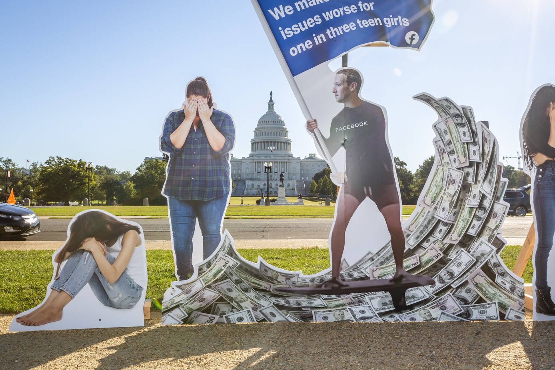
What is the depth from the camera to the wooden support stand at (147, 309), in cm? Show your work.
Opposite edges: (147, 299), (146, 319)
Physical span across the view: about 25.1 cm
Apparent span = sqrt((147 - 146)^2 + (319 - 299)^2) = 20 px
Focal length: about 420 px
Distance from the camera = focal length * physical span / apparent span = 420 * 25.1 / 20 = 527.1 cm
